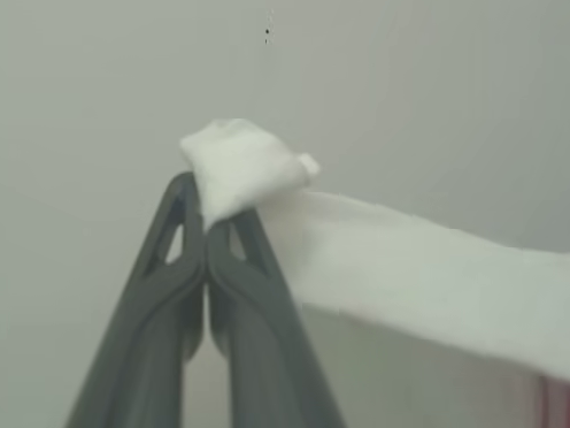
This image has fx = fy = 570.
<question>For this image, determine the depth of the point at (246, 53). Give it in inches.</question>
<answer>23.0 in</answer>
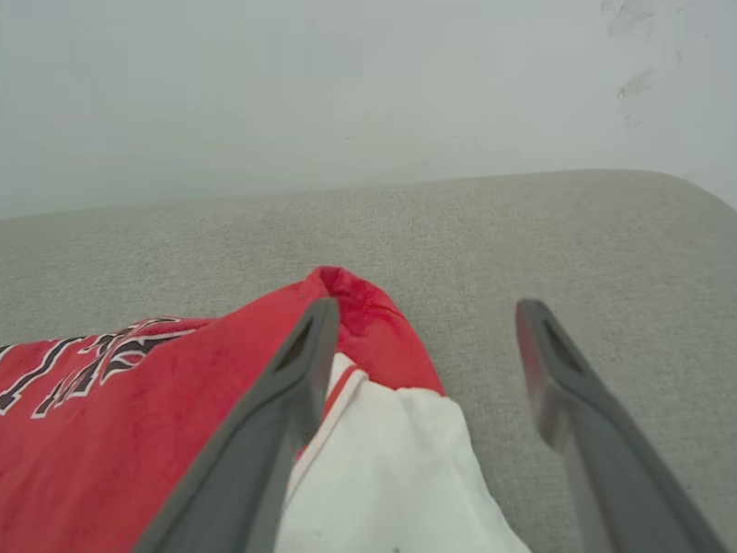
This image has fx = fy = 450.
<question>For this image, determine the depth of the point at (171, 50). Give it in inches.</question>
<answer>20.9 in</answer>
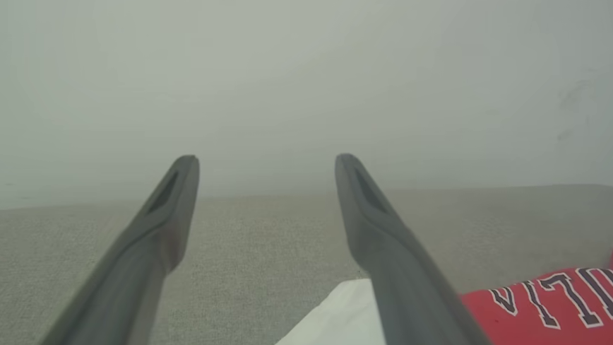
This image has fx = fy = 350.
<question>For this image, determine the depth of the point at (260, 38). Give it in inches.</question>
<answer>21.5 in</answer>
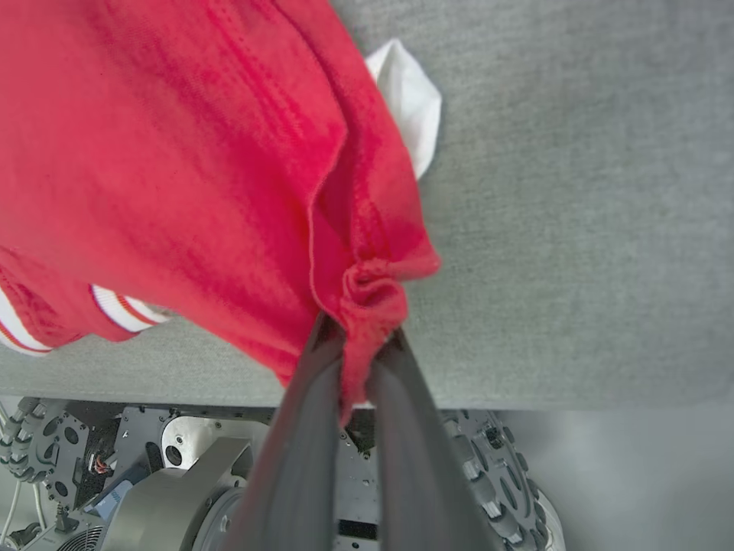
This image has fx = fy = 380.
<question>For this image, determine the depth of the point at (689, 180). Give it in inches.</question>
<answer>4.0 in</answer>
